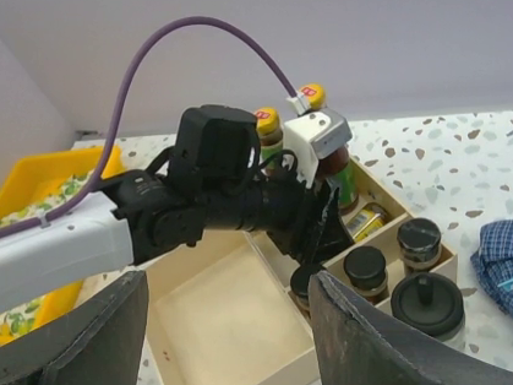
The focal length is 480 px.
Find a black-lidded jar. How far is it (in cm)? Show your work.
Pixel: (365, 263)
Edge pixels: (357, 248), (381, 301)
Size in the image = sqrt((381 - 357)^2 + (301 - 248)^2) = 58 px
Actual size ≈ 6.2 cm
Depth = focal length * actual size / size in the image = 480 * 6.2 / 58 = 51.3 cm
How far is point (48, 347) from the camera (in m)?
0.087
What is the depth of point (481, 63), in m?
0.648
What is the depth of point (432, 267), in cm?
49.7
